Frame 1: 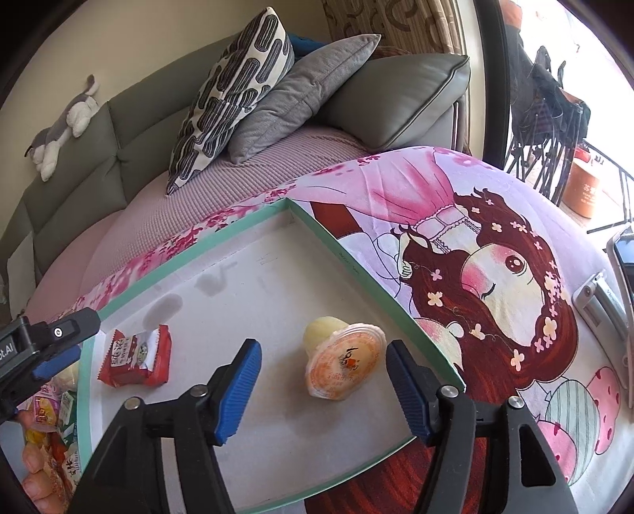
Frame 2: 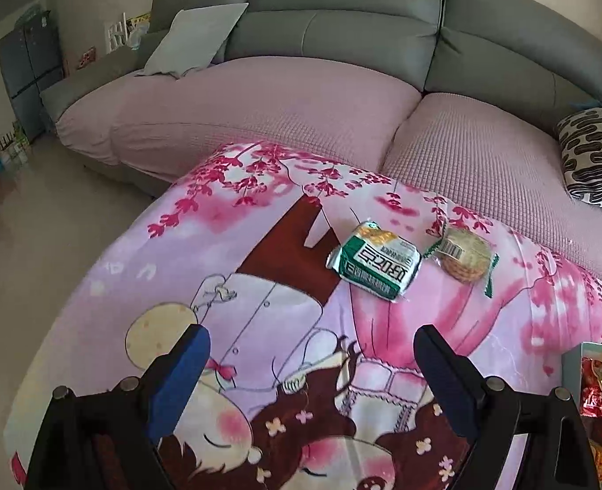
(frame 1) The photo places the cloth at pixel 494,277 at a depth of 6.1 inches.
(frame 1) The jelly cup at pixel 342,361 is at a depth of 4.6 inches.
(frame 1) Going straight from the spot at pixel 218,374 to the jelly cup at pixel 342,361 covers 2.4 inches.
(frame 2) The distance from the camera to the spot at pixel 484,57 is 20.5 inches.
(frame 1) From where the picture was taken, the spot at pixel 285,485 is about 4.0 inches away.
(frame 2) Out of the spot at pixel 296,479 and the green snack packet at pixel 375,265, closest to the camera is the spot at pixel 296,479.
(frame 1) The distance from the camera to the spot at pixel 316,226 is 8.1 inches.
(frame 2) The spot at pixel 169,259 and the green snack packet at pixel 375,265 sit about 7.3 inches from each other.
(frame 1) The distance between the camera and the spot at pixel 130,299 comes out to 8.4 inches.
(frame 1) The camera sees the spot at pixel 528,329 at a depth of 4.8 inches.
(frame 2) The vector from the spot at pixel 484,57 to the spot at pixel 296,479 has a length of 38.8 inches.
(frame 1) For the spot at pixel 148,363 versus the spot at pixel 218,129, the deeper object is the spot at pixel 218,129.
